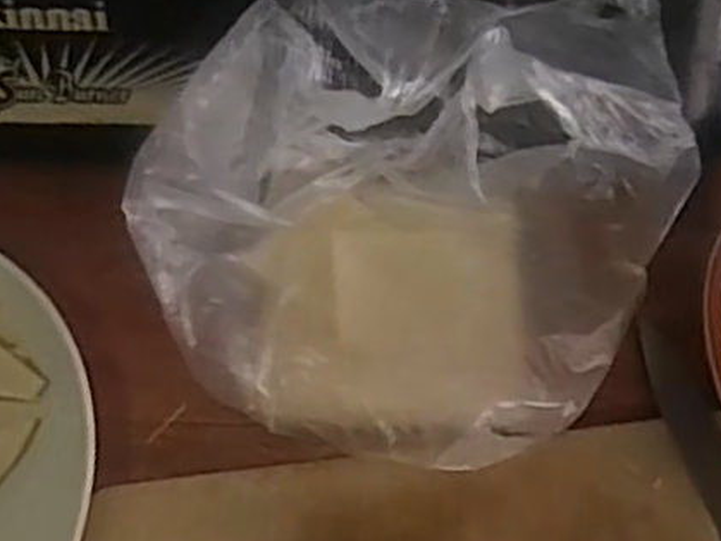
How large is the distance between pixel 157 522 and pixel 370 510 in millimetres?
73

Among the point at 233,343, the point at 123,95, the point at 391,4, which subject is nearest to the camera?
the point at 391,4

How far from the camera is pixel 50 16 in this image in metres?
0.367

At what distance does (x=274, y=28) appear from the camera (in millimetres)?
313

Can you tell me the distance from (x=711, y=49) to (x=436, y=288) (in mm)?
154

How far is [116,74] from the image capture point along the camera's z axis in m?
0.377

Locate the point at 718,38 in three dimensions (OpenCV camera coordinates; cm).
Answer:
(14.9, -9.6, 38.7)

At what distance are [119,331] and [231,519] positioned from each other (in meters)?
0.093

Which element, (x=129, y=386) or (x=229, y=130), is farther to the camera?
(x=129, y=386)

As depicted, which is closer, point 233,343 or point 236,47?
point 236,47

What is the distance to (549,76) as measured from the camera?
0.295m

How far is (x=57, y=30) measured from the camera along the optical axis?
0.368 metres

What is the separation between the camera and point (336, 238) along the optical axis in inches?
14.94

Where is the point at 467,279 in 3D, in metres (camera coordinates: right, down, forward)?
(0.042, 0.003, 0.374)

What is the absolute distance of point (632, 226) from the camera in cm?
36.4

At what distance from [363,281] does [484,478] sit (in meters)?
0.085

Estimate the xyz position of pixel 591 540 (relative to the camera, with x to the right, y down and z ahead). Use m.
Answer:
(0.081, 0.093, 0.340)

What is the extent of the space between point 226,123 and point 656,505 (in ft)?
0.664

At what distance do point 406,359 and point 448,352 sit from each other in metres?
0.016

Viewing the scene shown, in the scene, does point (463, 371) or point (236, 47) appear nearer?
point (236, 47)

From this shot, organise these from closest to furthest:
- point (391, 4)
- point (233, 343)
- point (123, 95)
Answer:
1. point (391, 4)
2. point (233, 343)
3. point (123, 95)

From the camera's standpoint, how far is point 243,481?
35.0 cm

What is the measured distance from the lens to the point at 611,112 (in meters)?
0.310
